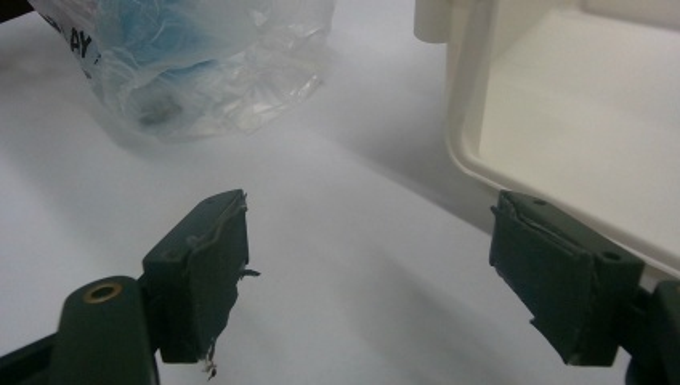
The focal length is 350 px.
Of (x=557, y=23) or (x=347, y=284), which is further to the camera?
(x=557, y=23)

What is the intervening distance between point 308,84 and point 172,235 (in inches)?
6.82

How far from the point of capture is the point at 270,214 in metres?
0.167

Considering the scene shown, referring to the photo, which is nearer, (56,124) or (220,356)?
(220,356)

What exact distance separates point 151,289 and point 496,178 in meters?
0.131

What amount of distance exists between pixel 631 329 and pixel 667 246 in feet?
0.345

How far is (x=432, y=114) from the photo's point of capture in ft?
0.655

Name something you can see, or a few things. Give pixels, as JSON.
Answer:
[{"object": "crumpled bag", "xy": [199, 55]}]

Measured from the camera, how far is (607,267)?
0.207 feet

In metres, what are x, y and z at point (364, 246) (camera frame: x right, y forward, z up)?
(0.011, 0.152, -0.024)

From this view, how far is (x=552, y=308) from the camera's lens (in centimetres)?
7.4

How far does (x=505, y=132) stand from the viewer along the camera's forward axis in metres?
0.184

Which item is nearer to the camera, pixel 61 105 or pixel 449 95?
pixel 449 95

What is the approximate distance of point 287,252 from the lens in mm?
153

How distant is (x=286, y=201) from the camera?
171 mm

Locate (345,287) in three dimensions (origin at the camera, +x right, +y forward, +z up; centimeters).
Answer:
(0.3, 14.1, -3.9)

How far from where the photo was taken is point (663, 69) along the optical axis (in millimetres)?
202
